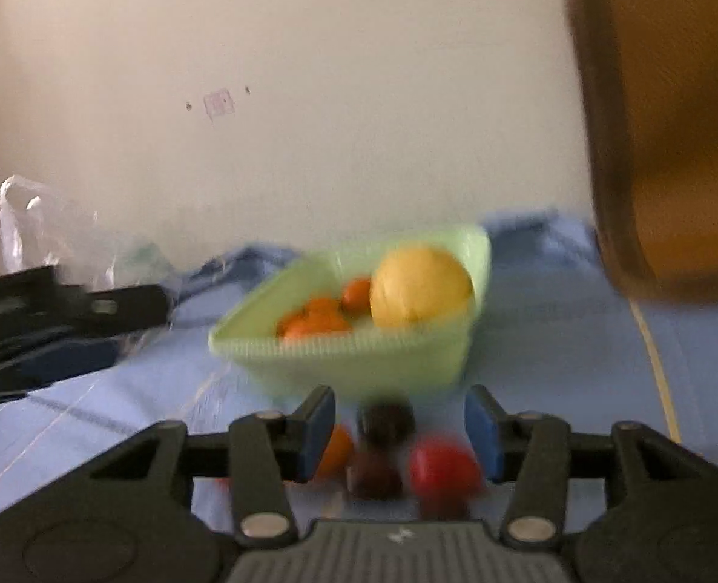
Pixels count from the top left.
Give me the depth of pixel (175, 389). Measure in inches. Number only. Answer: 13.2
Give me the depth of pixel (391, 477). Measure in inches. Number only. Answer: 7.2
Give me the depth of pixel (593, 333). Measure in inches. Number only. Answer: 10.0
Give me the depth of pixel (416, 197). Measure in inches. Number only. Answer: 16.3
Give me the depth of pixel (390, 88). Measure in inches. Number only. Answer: 14.6
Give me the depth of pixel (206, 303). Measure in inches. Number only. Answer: 18.4
